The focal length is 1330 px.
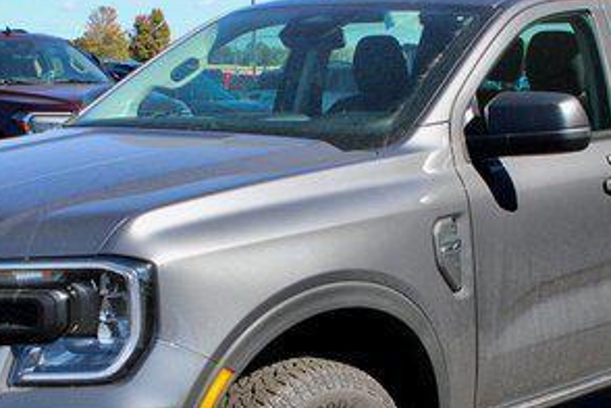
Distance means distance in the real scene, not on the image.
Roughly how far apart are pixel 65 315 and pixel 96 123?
1.76 meters

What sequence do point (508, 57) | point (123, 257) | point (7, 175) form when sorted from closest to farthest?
point (123, 257), point (7, 175), point (508, 57)

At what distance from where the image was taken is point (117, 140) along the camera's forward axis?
4.28 m

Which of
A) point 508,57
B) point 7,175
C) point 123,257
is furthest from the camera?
point 508,57

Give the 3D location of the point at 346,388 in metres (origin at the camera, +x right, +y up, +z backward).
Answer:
(0.11, -0.49, -3.50)

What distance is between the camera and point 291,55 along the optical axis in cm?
467

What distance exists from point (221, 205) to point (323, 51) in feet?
4.50

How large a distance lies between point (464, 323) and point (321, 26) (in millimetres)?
1350

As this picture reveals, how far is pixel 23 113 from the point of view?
11.3 metres

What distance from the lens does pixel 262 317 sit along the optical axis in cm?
331

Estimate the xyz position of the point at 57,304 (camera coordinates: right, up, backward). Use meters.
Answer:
(-0.58, -0.24, -3.10)

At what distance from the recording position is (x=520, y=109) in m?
3.93

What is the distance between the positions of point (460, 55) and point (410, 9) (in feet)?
1.41

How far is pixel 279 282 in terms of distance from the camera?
133 inches

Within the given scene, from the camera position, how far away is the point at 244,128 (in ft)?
14.0

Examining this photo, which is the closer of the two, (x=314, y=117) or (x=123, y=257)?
(x=123, y=257)

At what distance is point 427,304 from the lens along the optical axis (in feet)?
12.4

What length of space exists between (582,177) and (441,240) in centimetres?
76

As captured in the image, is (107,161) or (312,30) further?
(312,30)

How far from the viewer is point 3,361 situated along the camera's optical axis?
312 cm

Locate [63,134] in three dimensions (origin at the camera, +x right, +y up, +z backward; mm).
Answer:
(-831, 237, -4606)

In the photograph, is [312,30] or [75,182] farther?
[312,30]

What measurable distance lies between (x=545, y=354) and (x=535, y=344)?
0.08 metres
